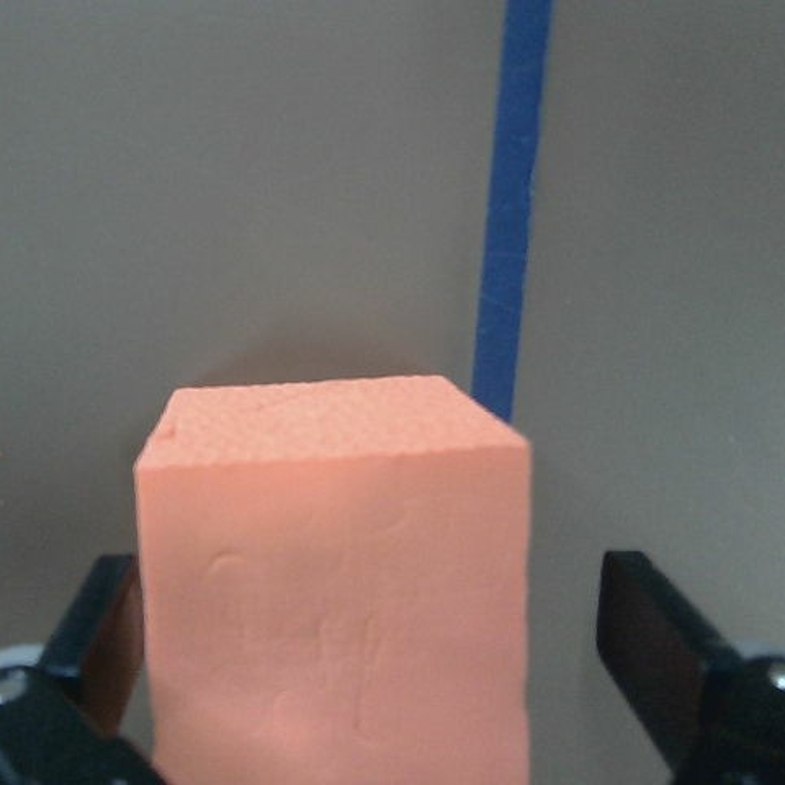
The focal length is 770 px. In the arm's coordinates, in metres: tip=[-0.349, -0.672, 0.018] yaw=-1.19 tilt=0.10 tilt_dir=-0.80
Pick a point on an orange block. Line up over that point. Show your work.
Orange block: pixel (334, 527)
Spot straight below the gripper: (367, 575)
Offset right in the picture ≈ -0.011 m
Offset up in the picture ≈ 0.026 m
Picture right, in the arm's axes = (cos(yaw), sin(yaw)) = (cos(-1.19), sin(-1.19)) = (0.372, -0.928)
Picture up, in the arm's axes = (-sin(yaw), cos(yaw)) = (0.928, 0.372)
Move = offset right × picture right + offset up × picture up = -0.011 × (0.372, -0.928) + 0.026 × (0.928, 0.372) = (0.020, 0.020) m
Goal = tip + move = (-0.349, -0.672) + (0.020, 0.020) = (-0.329, -0.652) m
Distance to move = √(0.020² + 0.020²) = 0.028 m
Lined up to begin with (within 0.02 m)? 0.028 ≥ 0.02, so no
